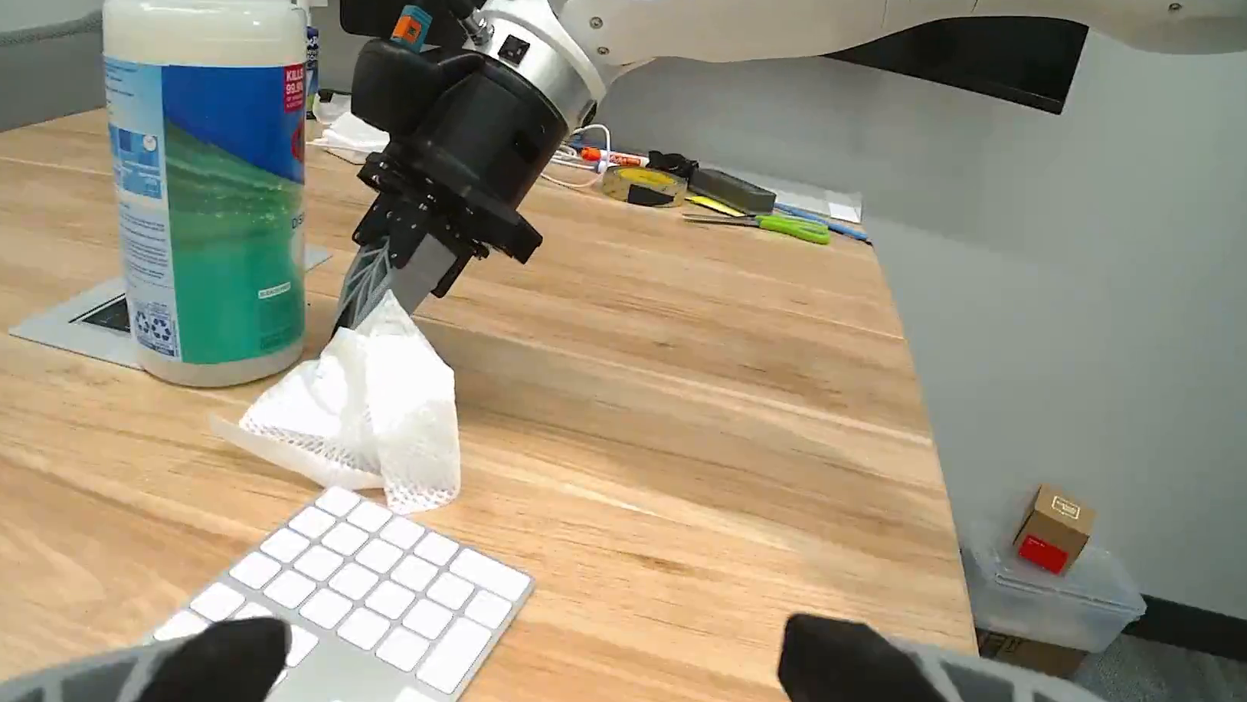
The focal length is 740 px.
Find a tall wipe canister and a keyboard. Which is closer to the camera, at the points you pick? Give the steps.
Tall wipe canister: at (204, 68), depth ≈ 34.4 cm
Keyboard: at (394, 611), depth ≈ 30.5 cm
Depths: 30.5 < 34.4
Closer: keyboard
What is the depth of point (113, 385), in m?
0.43
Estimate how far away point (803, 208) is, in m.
1.05
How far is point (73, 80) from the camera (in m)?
1.08
